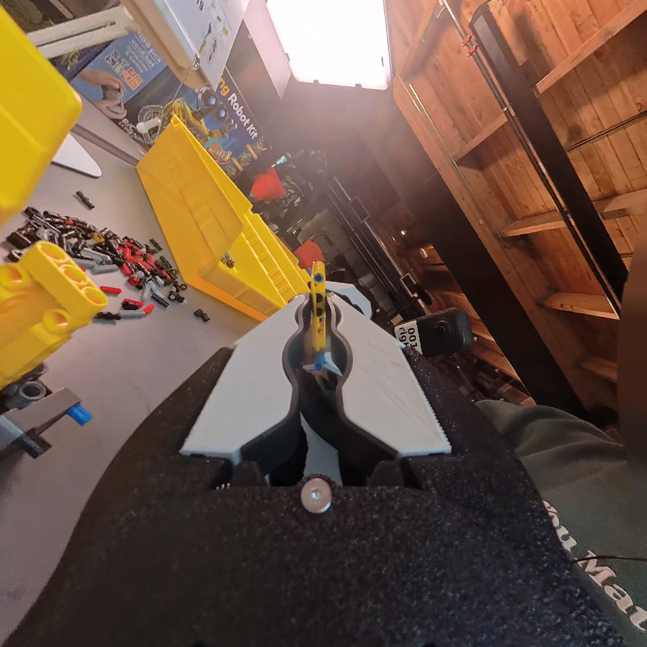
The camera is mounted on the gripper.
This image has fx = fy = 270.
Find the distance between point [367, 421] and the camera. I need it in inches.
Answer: 2.8
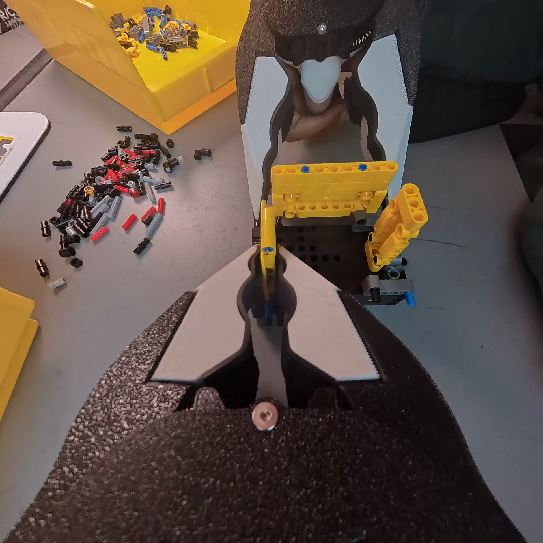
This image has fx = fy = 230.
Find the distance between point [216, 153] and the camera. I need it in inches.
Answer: 9.5
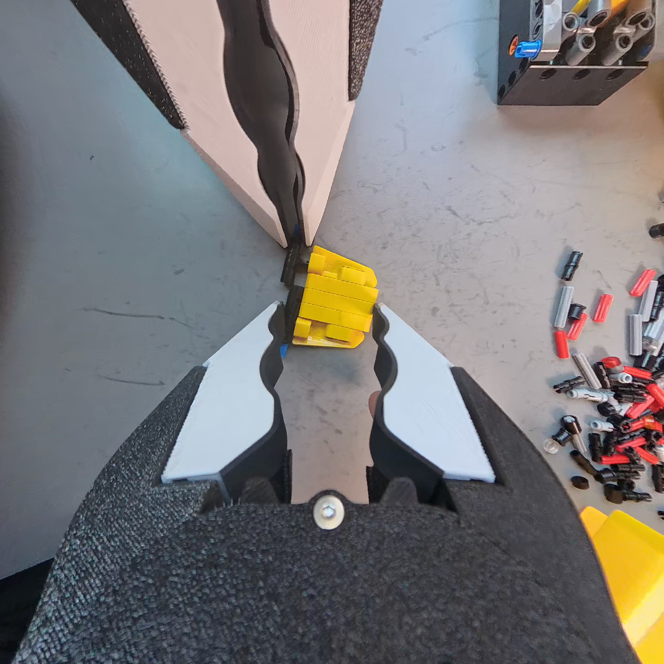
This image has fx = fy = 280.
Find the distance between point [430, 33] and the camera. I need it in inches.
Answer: 5.8
